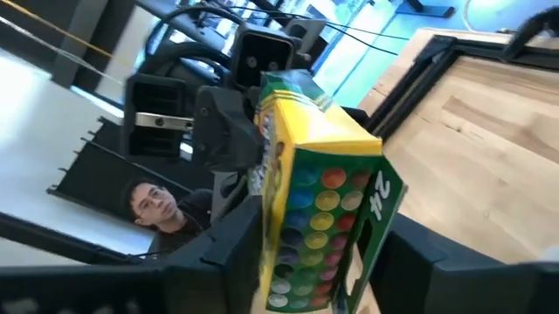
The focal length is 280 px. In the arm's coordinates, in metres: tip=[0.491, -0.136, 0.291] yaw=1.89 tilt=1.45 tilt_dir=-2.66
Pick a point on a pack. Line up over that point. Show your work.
Pack: at (315, 217)
Spot straight below the gripper: below the picture
Error right in the picture: about 0.008 m
Error up in the picture: about -0.018 m (measured in the arm's xy plane; from this camera angle, the point appears above the landing spot)
Picture right, in the arm's axes = (cos(yaw), sin(yaw)) = (cos(1.89), sin(1.89)) = (-0.314, 0.949)
Picture up, in the arm's axes = (-sin(yaw), cos(yaw)) = (-0.949, -0.314)
Move = error right * picture right + error up * picture up = 0.008 * (-0.314, 0.949) + (-0.018) * (-0.949, -0.314) = (0.015, 0.013) m
New position = tip + move = (0.491, -0.136) + (0.015, 0.013) = (0.506, -0.123) m
Length of the move = sqrt(0.015^2 + 0.013^2) = 0.01985 m
Lined up already (within 0.02 m)? 0.01985 < 0.02, so yes
